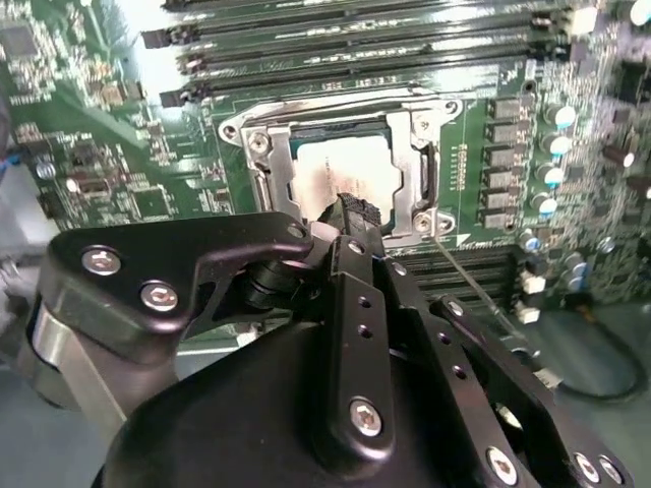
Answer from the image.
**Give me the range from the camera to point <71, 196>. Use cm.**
19.0 centimeters

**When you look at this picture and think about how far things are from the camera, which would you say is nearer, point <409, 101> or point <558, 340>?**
Point <409, 101>

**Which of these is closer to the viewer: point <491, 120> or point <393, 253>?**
Point <491, 120>

